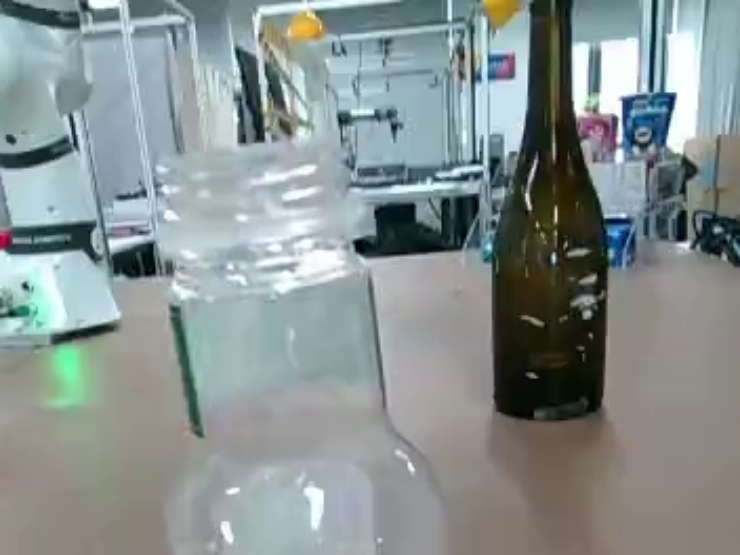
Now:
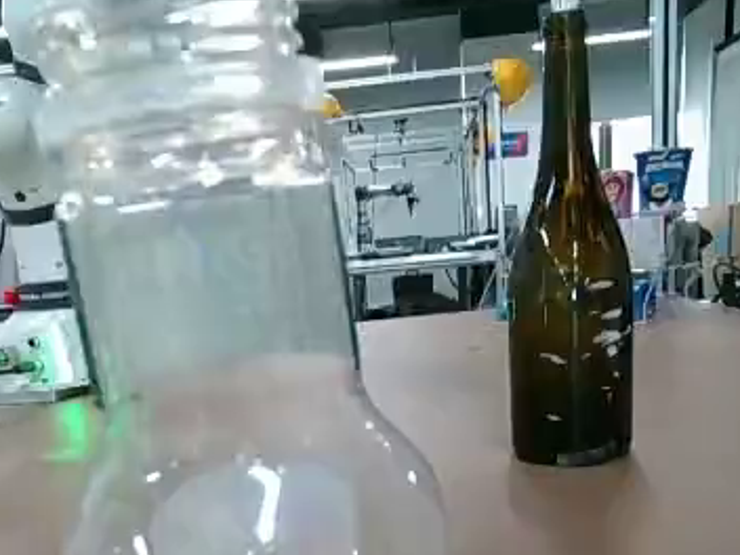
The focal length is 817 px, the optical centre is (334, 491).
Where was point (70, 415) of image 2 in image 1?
[67, 359]
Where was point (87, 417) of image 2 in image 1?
[85, 363]
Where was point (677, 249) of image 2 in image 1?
[659, 193]
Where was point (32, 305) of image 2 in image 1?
[25, 249]
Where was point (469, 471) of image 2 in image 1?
[453, 424]
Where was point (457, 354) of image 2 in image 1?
[441, 300]
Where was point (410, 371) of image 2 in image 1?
[398, 322]
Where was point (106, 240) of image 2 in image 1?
[205, 323]
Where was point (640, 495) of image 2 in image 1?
[609, 449]
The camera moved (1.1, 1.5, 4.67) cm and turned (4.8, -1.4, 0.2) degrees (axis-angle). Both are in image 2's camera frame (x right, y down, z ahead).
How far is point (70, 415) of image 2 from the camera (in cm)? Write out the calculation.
Same point in image 1: (67, 359)
Lens distortion: small
Corrected for the turn = (67, 359) rotated by (-4.8, 1.4, -0.2) degrees = (91, 430)
Parallax in x = 91 - 70 = 21 px
Pixels from centre = 91 - 334 = -243 px
Depth = (focal length * move right - pixels from centre * move ahead) / parallax = (817 * 1.1 - (-243) * 4.67) / 21 = (898.7 - (-1134.81)) / 21 = 2033.51 / 21 = 96.8 cm
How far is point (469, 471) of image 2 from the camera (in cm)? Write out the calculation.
Same point in image 1: (453, 424)
Lens distortion: small
Corrected for the turn = (453, 424) rotated by (-4.8, 1.4, -0.2) degrees = (473, 492)
Parallax in y = 492 - 471 = 21 px
Pixels from centre = 492 - 491 = 1 px
Depth = (focal length * move down - pixels from centre * move ahead) / parallax = (817 * 1.5 - 1 * 4.67) / 21 = (1225.5 - 4.67) / 21 = 1220.83 / 21 = 58.1 cm
